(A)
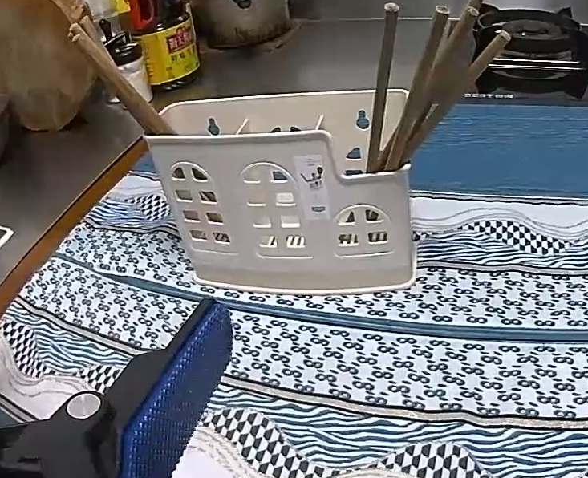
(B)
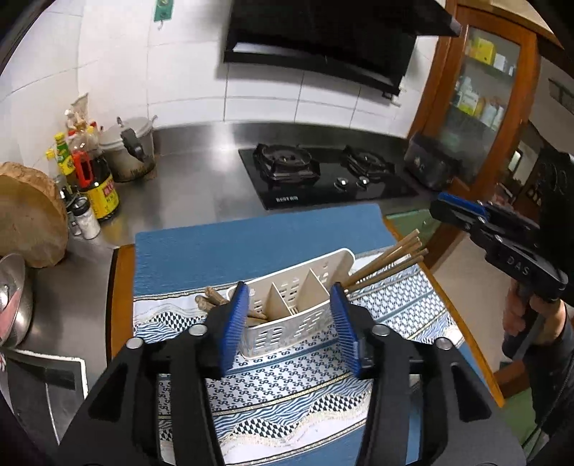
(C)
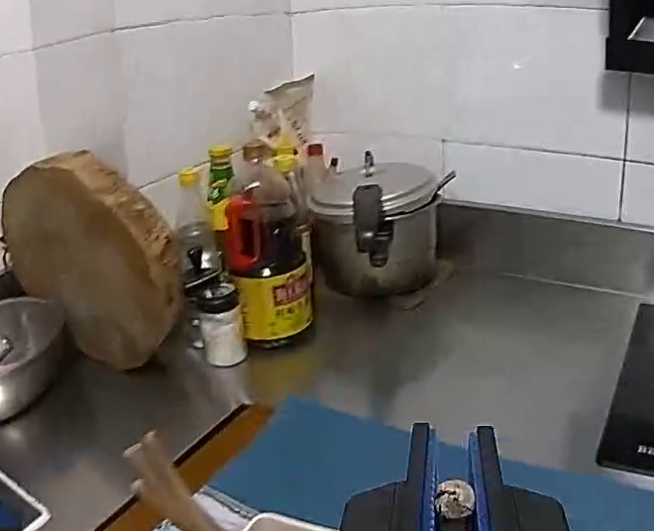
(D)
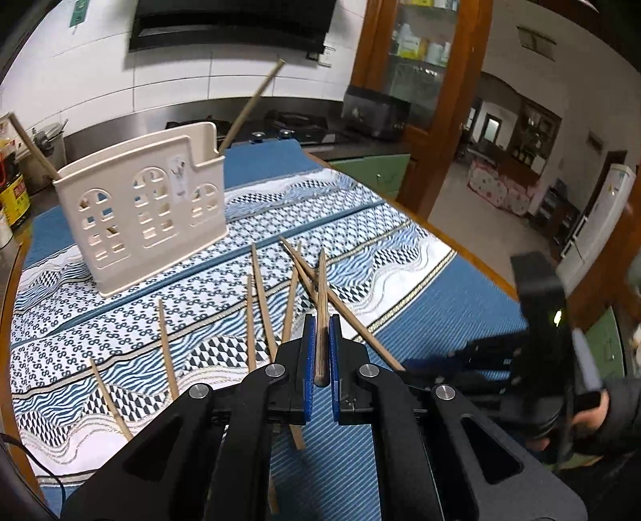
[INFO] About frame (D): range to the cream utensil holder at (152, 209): 7.9 in
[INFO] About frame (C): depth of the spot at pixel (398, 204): 36.6 in
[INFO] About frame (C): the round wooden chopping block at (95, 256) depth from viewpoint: 31.4 in
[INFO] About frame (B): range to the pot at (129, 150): 19.5 in
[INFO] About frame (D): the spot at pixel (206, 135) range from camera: 9.9 in
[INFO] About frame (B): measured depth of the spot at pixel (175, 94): 25.9 in
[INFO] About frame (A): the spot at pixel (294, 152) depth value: 12.6 in
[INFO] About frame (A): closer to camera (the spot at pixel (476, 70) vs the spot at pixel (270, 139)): the spot at pixel (476, 70)
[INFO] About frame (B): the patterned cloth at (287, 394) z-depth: 11.2 in
